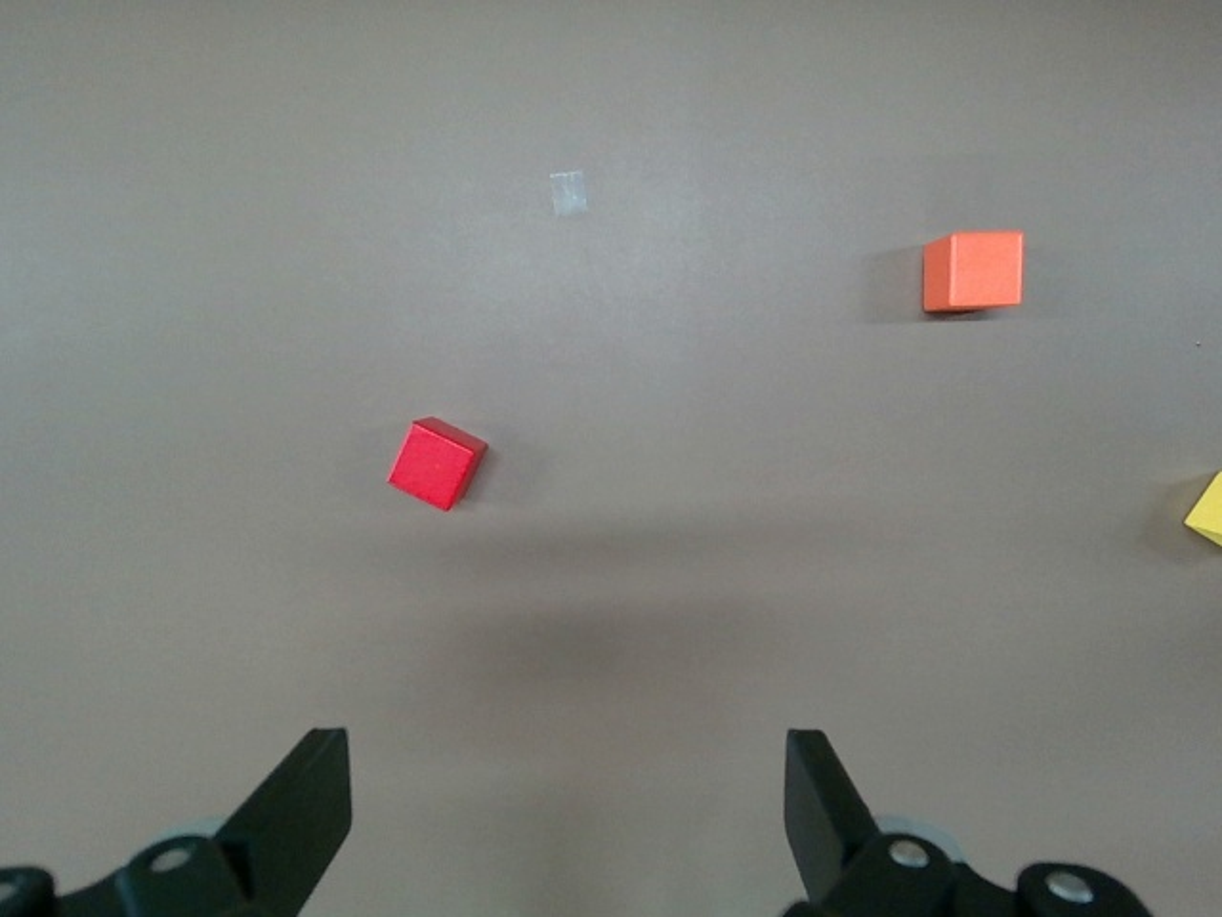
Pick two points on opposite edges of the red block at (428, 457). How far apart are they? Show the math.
True span ≈ 5.3 cm
Edge pixels: (403, 445), (471, 479)
Span in pixels = √((471 - 403)² + (479 - 445)²) = 76 px
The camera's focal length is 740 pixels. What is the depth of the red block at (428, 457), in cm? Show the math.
Distance from the camera = focal length · true span / span in pixels = 740 · 5.3 / 76 = 51.6 cm
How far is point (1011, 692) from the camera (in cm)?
59.7
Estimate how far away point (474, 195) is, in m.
0.541
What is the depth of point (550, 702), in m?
0.598
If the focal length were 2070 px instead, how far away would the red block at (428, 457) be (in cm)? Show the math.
Distance from the camera = focal length · true span / span in pixels = 2070 · 5.3 / 76 = 144.4 cm
